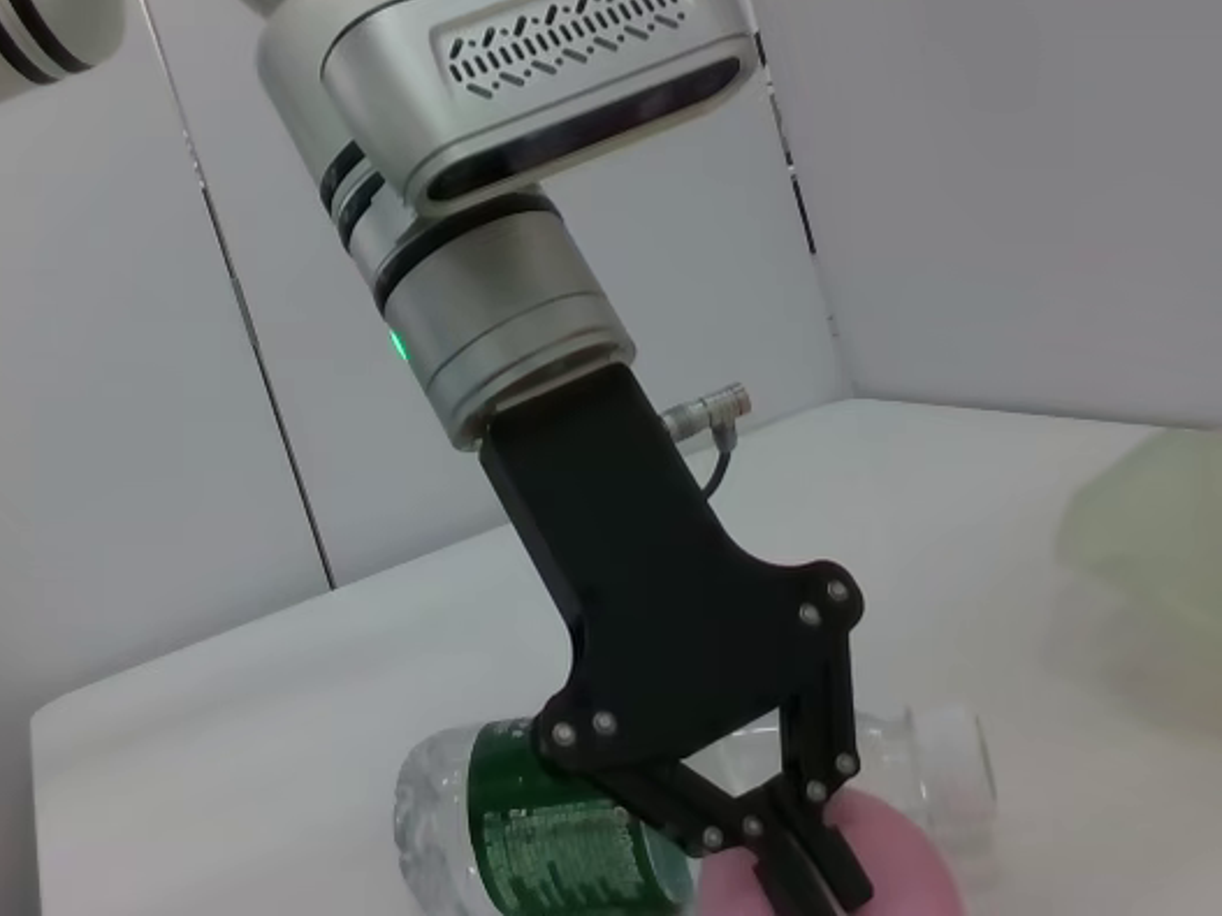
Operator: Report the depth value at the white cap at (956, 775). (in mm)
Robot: 396 millimetres
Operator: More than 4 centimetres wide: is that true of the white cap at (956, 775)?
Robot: no
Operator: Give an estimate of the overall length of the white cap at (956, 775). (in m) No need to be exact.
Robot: 0.04 metres
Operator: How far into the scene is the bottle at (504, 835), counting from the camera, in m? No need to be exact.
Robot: 0.42 metres
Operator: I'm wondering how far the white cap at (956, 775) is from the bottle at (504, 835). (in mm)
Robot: 132 millimetres
